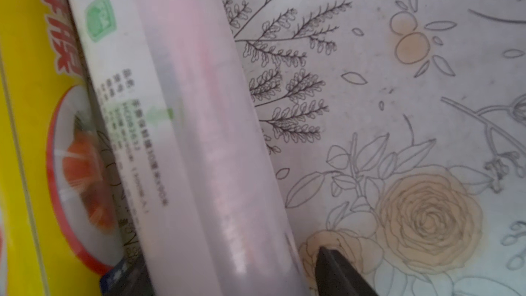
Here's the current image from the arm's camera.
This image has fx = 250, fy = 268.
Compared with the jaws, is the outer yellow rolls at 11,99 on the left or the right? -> left
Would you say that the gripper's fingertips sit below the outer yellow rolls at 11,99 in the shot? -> yes
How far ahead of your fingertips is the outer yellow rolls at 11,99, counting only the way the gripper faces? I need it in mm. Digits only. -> 16
